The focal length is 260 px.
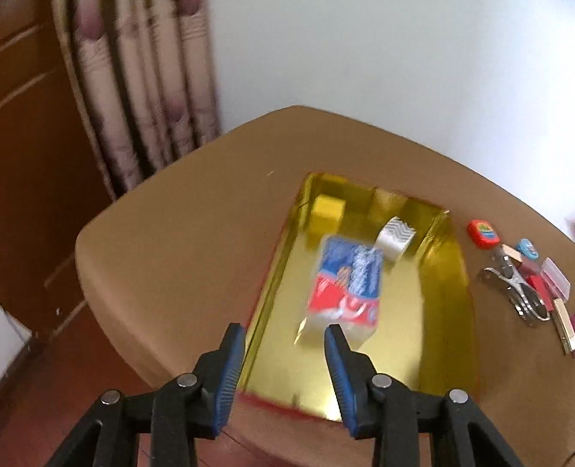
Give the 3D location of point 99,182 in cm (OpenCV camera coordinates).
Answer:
(-57.9, -17.1, 64.8)

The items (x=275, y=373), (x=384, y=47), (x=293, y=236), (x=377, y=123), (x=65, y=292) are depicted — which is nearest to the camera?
(x=275, y=373)

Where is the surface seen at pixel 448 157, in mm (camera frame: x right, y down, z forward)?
(338, -168, 462)

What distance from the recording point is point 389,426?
0.167 ft

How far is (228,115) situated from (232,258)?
2.124ft

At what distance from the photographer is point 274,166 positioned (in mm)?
434

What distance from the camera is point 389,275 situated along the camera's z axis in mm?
271

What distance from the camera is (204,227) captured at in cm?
33.7

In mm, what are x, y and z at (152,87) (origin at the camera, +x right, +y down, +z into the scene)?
(-374, -422, 581)

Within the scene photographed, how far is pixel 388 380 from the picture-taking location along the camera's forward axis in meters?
0.071

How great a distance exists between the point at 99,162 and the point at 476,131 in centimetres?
91.5

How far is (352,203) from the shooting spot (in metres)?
0.323

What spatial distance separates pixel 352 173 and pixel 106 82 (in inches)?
25.29

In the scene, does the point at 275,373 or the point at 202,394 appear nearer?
the point at 202,394

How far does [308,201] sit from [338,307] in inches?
6.30

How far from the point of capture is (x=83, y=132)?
51.8cm

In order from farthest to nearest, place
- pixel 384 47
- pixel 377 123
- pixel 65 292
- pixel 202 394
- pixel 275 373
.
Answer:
pixel 65 292 → pixel 377 123 → pixel 384 47 → pixel 275 373 → pixel 202 394

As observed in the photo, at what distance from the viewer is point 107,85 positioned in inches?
18.66

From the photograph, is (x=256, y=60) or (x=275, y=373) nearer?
(x=275, y=373)

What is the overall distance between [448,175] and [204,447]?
0.958m

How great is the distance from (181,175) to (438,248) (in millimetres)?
412

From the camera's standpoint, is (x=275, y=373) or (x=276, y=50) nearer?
(x=275, y=373)

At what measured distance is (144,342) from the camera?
23.4 centimetres
